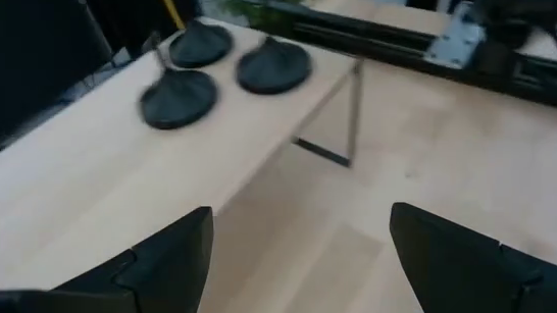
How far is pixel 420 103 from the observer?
443mm

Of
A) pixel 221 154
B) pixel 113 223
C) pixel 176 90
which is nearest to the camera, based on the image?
pixel 113 223

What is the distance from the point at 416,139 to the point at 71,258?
370mm

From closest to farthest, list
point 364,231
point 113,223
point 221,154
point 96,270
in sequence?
1. point 96,270
2. point 113,223
3. point 221,154
4. point 364,231

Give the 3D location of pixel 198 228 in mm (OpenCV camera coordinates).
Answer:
(-22, 20, 89)

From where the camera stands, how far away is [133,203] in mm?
211

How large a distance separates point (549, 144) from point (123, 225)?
0.442m

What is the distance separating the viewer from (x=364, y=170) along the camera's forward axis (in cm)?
38.3

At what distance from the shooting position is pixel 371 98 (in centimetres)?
46.0

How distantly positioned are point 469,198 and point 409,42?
0.270m

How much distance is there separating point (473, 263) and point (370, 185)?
12.10 inches

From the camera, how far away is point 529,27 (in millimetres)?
387

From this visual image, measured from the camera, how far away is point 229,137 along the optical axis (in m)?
0.240

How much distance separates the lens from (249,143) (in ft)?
0.767

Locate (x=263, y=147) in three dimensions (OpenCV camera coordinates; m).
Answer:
(-0.011, -0.006, 0.231)

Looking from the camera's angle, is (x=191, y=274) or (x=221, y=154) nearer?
(x=191, y=274)

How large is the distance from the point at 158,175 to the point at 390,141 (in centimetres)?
28.7

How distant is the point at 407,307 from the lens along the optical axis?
0.285m

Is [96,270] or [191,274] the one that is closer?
[96,270]

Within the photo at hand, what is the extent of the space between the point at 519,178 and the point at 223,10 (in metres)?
0.403

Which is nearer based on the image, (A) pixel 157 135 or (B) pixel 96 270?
(B) pixel 96 270

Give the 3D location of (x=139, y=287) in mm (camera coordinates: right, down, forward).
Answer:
(-26, 24, 60)

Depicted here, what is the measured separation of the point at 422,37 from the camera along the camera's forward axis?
1.665 ft
